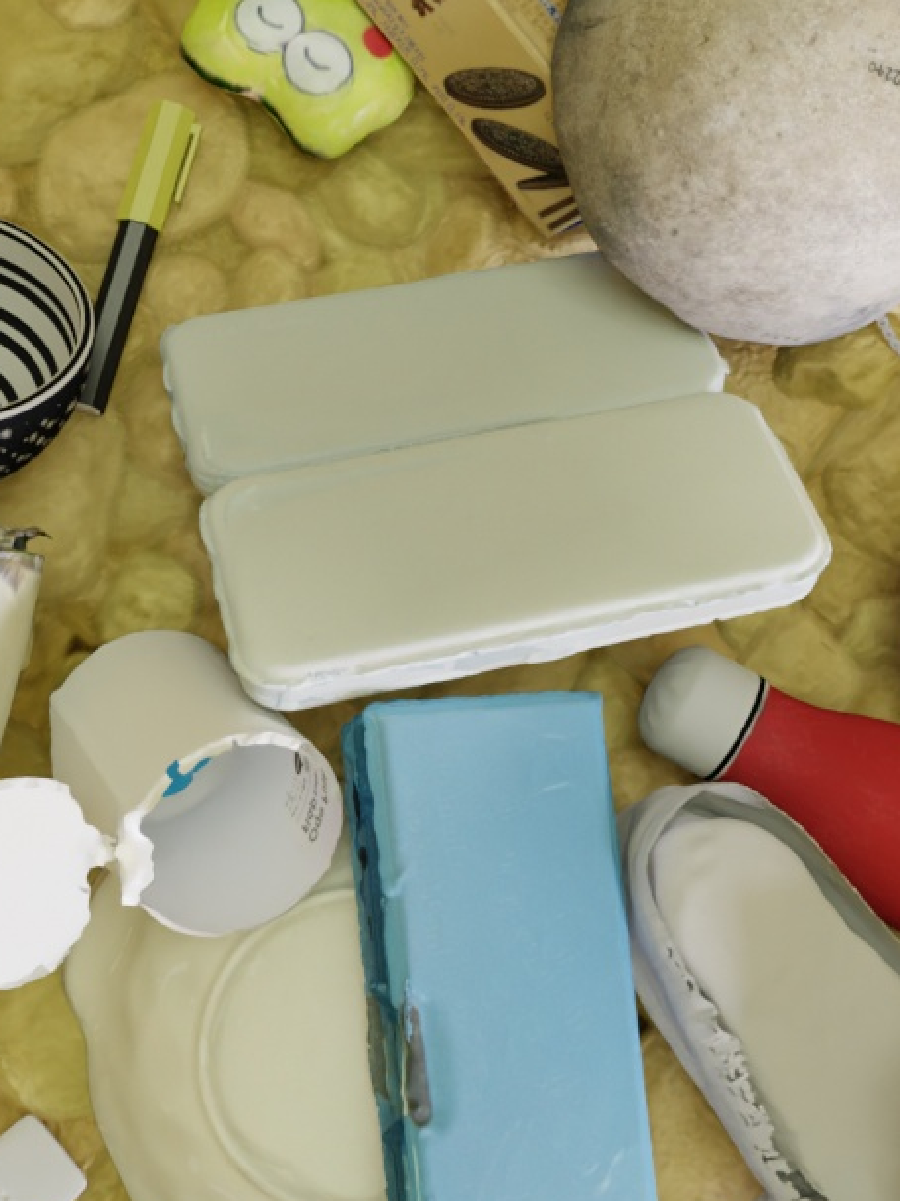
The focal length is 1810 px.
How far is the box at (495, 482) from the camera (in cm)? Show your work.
Opposite edges: (198, 533), (767, 419)
Real size ≈ 20.6 cm
Size in the image = √((767 - 198)² + (533 - 419)²) = 580 px
Depth = focal length · real size / size in the image = 1810 · 20.6 / 580 = 64.3 cm
